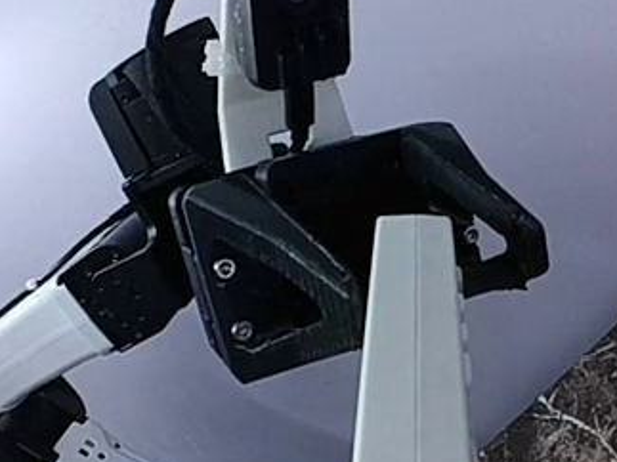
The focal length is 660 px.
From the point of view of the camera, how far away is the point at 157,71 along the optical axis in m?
0.271

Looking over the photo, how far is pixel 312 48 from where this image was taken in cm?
21.5

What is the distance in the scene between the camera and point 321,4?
0.209m

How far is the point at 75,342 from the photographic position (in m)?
0.375

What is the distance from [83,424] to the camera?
1.628 feet

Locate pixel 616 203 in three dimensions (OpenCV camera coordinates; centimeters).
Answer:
(32.2, -3.3, 63.5)

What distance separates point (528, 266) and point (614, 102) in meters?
0.529

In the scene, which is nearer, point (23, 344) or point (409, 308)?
point (409, 308)

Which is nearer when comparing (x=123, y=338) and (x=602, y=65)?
(x=123, y=338)

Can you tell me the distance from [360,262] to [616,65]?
0.516 metres

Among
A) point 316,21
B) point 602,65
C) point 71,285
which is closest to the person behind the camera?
point 316,21

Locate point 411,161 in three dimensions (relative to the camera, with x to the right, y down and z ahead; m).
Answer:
(0.036, -0.024, 0.225)

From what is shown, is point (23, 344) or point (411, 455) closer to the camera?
point (411, 455)

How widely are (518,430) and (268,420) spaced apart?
260mm

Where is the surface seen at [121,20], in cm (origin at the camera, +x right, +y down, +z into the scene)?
(-18.9, -20.8, 61.2)

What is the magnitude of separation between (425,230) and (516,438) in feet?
1.699

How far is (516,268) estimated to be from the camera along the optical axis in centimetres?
18.3

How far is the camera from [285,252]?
173mm

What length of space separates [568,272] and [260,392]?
34.6 cm

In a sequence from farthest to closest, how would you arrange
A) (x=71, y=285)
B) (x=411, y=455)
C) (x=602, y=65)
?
(x=602, y=65) > (x=71, y=285) > (x=411, y=455)

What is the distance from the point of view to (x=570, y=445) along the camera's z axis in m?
0.527

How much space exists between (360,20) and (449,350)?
0.539m

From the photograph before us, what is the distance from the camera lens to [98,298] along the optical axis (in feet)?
1.120
